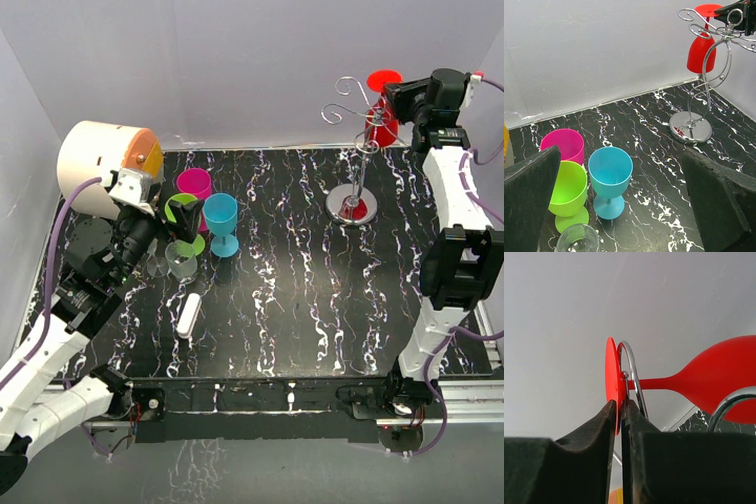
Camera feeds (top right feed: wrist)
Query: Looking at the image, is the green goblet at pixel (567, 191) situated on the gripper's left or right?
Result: Left, as far as I can tell.
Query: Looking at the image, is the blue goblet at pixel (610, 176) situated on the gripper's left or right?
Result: Left, as far as I can tell.
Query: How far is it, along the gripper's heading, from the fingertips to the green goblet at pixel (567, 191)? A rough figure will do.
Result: 8 centimeters in the pointing direction.
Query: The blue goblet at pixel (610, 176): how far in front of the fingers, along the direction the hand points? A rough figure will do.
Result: I'd say 12 centimeters.
